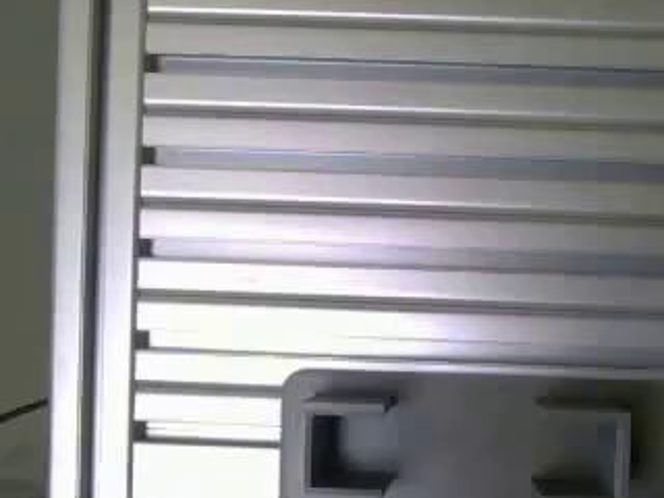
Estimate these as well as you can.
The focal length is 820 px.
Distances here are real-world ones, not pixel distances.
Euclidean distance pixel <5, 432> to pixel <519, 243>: 1118mm
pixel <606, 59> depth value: 350mm
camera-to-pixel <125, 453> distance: 363mm
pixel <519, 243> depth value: 348mm
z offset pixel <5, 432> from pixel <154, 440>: 905mm
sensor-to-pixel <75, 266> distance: 373mm
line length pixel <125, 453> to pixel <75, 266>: 84mm
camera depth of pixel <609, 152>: 346mm
